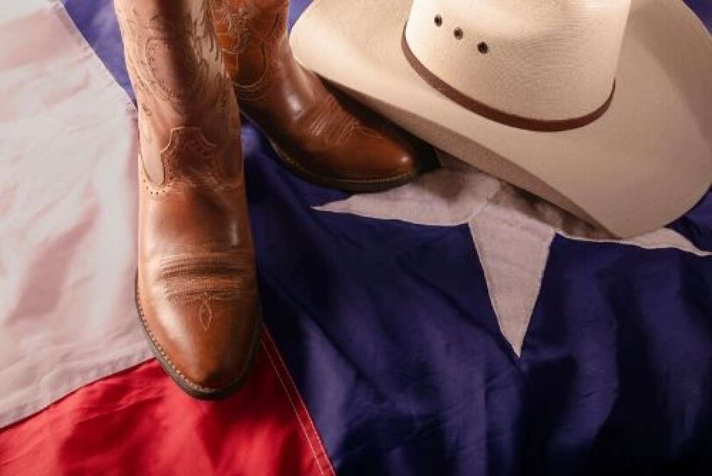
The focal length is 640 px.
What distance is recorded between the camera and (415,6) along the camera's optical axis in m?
0.96

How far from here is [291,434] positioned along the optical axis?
691 mm

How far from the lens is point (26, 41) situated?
1.11 meters

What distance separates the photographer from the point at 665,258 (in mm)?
844

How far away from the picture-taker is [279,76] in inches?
36.0

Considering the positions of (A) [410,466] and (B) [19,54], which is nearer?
(A) [410,466]

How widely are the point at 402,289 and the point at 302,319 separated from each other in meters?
0.13

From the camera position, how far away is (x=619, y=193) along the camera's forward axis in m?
0.90

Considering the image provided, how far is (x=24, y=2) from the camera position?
3.94 ft

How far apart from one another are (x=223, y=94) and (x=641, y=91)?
66 centimetres

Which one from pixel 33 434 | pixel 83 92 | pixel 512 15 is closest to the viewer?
pixel 33 434

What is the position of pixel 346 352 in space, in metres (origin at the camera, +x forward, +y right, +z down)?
(0.75, -0.01, 0.13)

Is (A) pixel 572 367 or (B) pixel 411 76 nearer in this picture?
(A) pixel 572 367

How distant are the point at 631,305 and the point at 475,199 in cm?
25

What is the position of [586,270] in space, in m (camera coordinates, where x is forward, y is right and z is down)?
(0.84, 0.30, 0.04)

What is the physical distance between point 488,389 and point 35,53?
929mm

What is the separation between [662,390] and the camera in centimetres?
77

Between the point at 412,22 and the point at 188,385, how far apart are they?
622 millimetres

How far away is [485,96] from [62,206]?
23.5 inches

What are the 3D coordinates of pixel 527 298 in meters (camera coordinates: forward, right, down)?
(0.81, 0.22, 0.08)

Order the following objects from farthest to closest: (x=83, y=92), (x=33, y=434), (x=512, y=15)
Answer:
(x=83, y=92), (x=512, y=15), (x=33, y=434)

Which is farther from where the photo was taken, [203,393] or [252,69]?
[252,69]

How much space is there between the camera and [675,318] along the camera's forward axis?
794 millimetres
